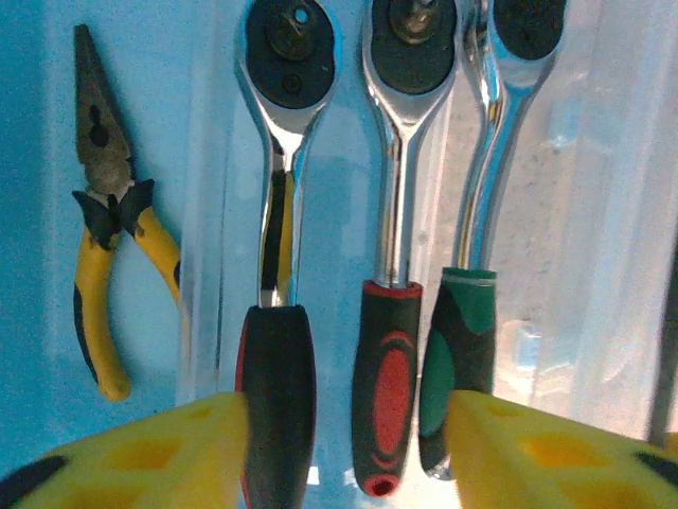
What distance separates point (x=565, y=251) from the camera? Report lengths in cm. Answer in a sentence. In this image, the depth of point (x=565, y=251) is roughly 21.4 cm.
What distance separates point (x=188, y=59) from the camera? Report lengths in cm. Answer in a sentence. In this image, the depth of point (x=188, y=59) is roughly 18.1 cm.
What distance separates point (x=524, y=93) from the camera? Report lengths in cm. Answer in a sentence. In this image, the depth of point (x=524, y=93) is roughly 11.2 cm.
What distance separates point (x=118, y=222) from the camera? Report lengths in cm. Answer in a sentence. In this image, the depth of point (x=118, y=222) is roughly 18.2 cm.
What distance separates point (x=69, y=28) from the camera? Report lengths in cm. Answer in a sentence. In this image, the depth of point (x=69, y=28) is roughly 17.4 cm.
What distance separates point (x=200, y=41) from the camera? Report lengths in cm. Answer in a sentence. In this image, the depth of point (x=200, y=41) is roughly 18.0 cm.
